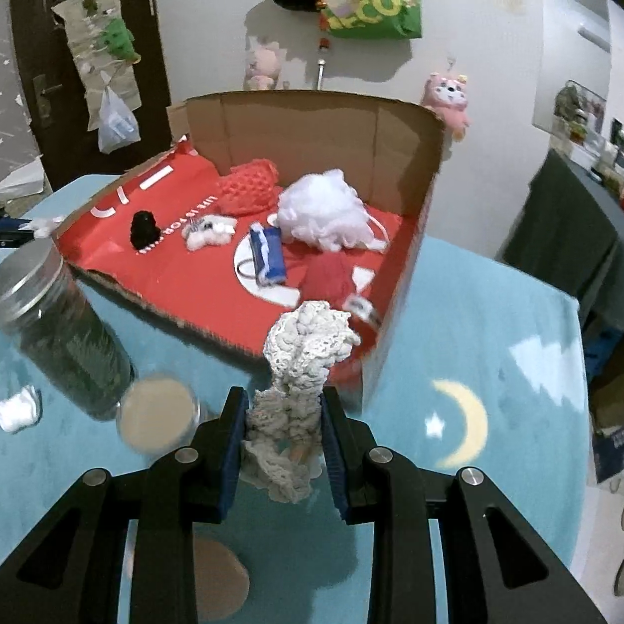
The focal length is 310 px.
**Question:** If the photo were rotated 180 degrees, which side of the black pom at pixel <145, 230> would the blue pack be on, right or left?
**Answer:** left

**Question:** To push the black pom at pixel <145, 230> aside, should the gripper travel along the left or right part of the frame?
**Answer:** left

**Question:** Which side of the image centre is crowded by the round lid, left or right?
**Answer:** left

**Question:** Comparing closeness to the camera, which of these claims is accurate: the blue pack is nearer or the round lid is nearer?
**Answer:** the round lid is nearer

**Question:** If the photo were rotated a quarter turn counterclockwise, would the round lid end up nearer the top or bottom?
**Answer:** bottom

